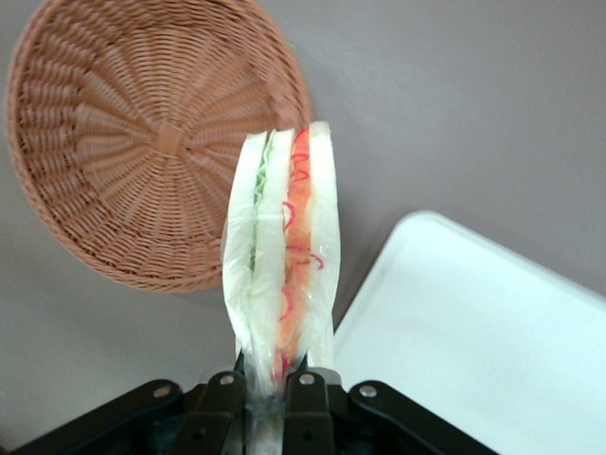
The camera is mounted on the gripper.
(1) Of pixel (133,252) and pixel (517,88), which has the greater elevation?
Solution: Pixel (133,252).
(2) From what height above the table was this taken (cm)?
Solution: 38.3 cm.
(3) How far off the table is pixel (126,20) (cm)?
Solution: 2.4 cm.
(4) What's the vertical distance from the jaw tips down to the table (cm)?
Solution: 23.5 cm.
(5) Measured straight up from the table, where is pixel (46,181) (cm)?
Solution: 4.1 cm.
